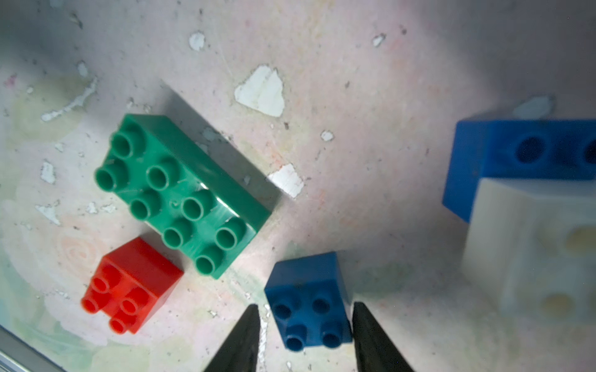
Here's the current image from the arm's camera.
From the end effector's own viewpoint, up or down to point at the blue lego brick at (x=305, y=290)?
Up.
How far off is the green brick at (x=177, y=190) from the fingertips in each gripper direction?
5 centimetres to the left, 5 centimetres up, 1 centimetre forward.
